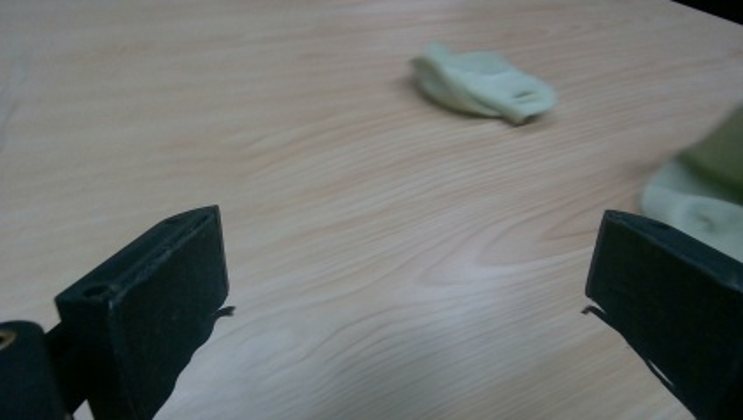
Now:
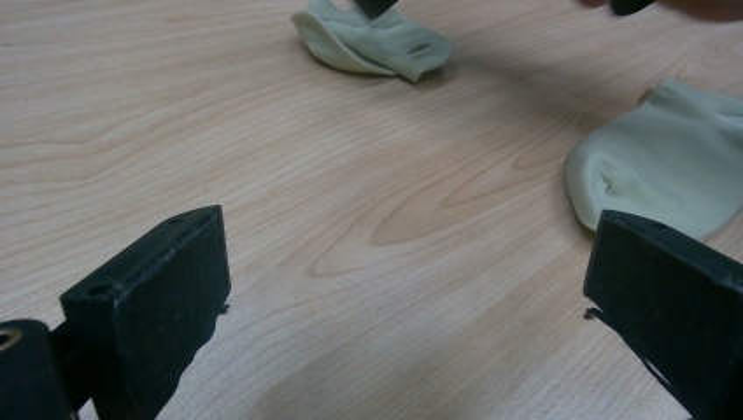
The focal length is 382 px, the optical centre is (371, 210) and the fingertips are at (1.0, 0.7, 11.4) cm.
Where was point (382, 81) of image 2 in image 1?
[485, 121]
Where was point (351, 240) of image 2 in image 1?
[459, 256]
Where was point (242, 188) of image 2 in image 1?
[364, 200]
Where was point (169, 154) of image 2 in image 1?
[303, 166]
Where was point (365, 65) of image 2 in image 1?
[472, 105]
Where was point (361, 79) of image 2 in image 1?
[466, 118]
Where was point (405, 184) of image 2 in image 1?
[509, 214]
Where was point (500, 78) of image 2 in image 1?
[601, 127]
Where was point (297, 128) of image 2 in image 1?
[411, 155]
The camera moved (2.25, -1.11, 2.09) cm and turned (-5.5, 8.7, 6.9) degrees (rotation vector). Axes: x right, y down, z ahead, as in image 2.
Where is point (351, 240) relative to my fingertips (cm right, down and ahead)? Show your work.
In image 1: (459, 256)
Lens distortion: small
With the camera's turn undone = (459, 256) rotated by (5.5, -8.7, -6.9) degrees = (402, 211)
Disparity in x = 402 - 351 = 51 px
Pixels from centre = 402 - 371 = 31 px
Depth = (focal length × move right - pixels from centre × move ahead) / disparity = (382 × 2.25 - 31 × 2.09) / 51 = (859.5 - 64.79) / 51 = 794.71 / 51 = 15.6 cm
Right of the camera = (x - centre x) × depth / focal length = (351 - 371) × 15.6 / 382 = -0.8 cm
Down from the camera = (y - centre y) × depth / focal length = (240 - 210) × 15.6 / 382 = 1.2 cm
From the fingertips = (right, down, depth) - fingertips = (-0.8, 1.2, 15.6) - (1.0, 0.7, 11.4) = (-1.8, 0.5, 4.2) cm
Between the fingers? no
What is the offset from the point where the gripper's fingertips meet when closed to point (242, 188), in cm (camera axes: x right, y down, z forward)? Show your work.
In image 1: (364, 200)
Lens distortion: small
With the camera's turn undone = (364, 200) rotated by (5.5, -8.7, -6.9) degrees = (302, 167)
Disparity in x = 302 - 242 = 60 px
Pixels from centre = 302 - 371 = -69 px
Depth = (focal length × move right - pixels from centre × move ahead) / disparity = (382 × 2.25 - (-69) × 2.09) / 60 = (859.5 - (-144.21)) / 60 = 1003.71 / 60 = 16.7 cm
Right of the camera = (x - centre x) × depth / focal length = (242 - 371) × 16.7 / 382 = -5.6 cm
Down from the camera = (y - centre y) × depth / focal length = (188 - 210) × 16.7 / 382 = -1.0 cm
From the fingertips = (right, down, depth) - fingertips = (-5.6, -1.0, 16.7) - (1.0, 0.7, 11.4) = (-6.6, -1.7, 5.3) cm
Between the fingers? no
